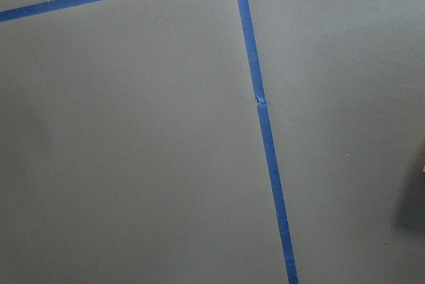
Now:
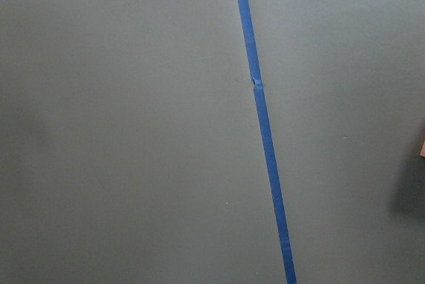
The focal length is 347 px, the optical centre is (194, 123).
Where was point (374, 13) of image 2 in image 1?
[376, 32]
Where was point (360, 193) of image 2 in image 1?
[363, 209]
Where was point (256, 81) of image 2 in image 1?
[260, 99]
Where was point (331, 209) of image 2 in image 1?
[334, 225]
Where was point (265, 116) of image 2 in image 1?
[269, 133]
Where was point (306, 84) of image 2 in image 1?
[309, 101]
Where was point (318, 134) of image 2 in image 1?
[321, 151]
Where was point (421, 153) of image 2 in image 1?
[424, 170]
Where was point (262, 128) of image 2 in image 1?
[265, 145]
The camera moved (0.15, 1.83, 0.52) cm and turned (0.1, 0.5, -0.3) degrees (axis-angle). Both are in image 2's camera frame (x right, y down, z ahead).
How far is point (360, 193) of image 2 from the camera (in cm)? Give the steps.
Match in image 1: (363, 209)
Lens distortion: small
Without the rotation = (363, 209) rotated by (-0.1, -0.5, 0.3) degrees = (359, 210)
Disparity in y = 210 - 193 = 17 px
Pixels from centre = 210 - 123 = 87 px
Depth = (focal length · move down - pixels from centre · move ahead) / disparity = (347 · 1.83 - 87 · 0.52) / 17 = (635.01 - 45.24) / 17 = 589.77 / 17 = 34.7 cm
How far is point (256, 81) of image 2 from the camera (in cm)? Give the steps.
Match in image 1: (260, 99)
Lens distortion: small
Without the rotation = (260, 99) rotated by (-0.1, -0.5, 0.3) degrees = (257, 100)
Disparity in y = 100 - 81 = 19 px
Pixels from centre = 100 - 123 = -23 px
Depth = (focal length · move down - pixels from centre · move ahead) / disparity = (347 · 1.83 - (-23) · 0.52) / 19 = (635.01 - (-11.96)) / 19 = 646.97 / 19 = 34.1 cm
